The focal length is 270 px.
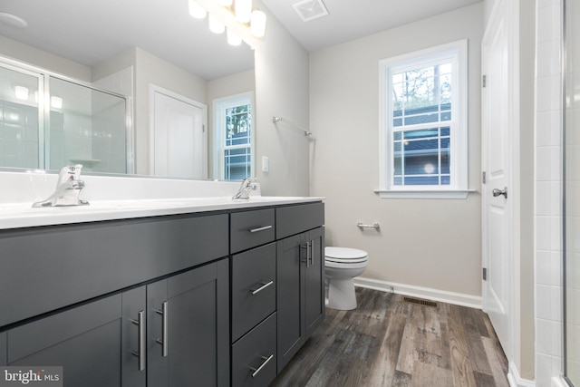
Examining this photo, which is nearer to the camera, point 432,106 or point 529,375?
point 529,375

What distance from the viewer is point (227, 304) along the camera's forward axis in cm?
93

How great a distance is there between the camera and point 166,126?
136 cm

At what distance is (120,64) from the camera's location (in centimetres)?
117

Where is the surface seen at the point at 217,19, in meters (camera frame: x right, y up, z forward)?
(-0.46, 1.10, 1.68)

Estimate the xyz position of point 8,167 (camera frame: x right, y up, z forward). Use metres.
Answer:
(-0.91, 0.09, 0.86)

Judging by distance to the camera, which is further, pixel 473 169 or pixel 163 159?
pixel 473 169

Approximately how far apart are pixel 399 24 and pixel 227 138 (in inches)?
74.4

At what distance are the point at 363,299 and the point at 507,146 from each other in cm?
154

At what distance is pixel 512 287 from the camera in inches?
51.3

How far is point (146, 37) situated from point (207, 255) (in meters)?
1.15

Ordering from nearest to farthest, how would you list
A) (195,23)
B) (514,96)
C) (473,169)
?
1. (514,96)
2. (195,23)
3. (473,169)

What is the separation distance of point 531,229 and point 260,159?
1.60 metres

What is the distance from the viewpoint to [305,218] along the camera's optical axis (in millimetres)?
1496

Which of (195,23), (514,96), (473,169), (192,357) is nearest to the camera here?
(192,357)

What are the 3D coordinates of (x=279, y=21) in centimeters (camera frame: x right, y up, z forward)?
(-9, 148, 229)

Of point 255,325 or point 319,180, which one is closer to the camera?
point 255,325

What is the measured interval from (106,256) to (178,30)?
4.42 feet

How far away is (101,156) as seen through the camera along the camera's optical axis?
110 centimetres

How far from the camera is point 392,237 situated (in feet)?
7.94

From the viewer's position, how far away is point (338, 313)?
2031 mm

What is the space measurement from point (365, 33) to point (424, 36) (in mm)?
511

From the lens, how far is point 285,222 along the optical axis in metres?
1.30
